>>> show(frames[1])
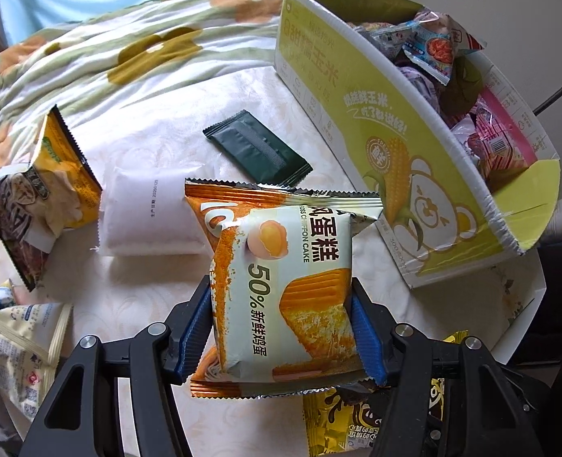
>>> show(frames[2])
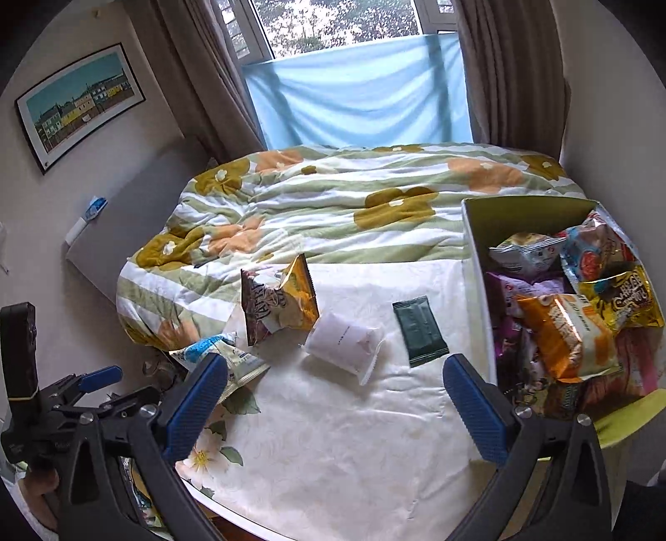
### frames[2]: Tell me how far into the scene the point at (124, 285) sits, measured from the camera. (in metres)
0.726 m.

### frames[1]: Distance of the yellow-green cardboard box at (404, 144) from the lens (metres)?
0.142 m.

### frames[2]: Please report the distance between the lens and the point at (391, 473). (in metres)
0.213 m.

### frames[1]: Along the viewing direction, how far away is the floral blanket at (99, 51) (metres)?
0.444 m.

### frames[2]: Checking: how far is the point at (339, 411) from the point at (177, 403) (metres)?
0.242 m.

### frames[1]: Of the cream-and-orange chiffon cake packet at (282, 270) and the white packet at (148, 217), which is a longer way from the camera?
The white packet.

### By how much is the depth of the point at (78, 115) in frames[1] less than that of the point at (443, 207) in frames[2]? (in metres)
0.303 m.

